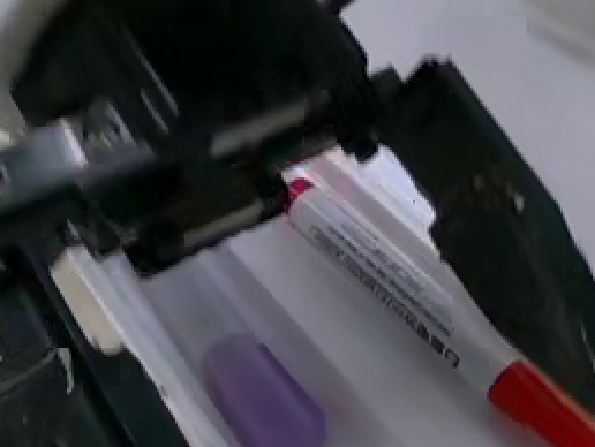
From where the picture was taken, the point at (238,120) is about 0.152 metres away.
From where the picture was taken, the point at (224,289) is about 0.280 metres away.
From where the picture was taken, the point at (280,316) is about 0.271 metres away.
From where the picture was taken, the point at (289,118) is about 0.162 metres away.
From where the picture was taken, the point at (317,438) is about 0.233 metres away.
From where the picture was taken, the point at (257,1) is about 0.159 metres away.
